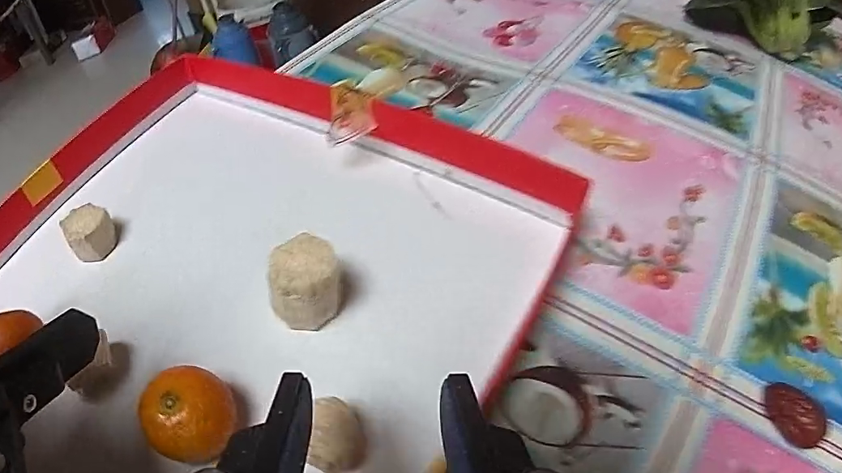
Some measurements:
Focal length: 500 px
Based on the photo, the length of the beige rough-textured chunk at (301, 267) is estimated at 0.035 meters.
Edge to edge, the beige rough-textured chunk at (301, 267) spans 0.025 meters.
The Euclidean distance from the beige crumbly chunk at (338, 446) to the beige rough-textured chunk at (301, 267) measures 0.062 meters.
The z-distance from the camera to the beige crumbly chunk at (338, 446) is 0.145 meters.
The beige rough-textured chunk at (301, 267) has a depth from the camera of 0.171 meters.
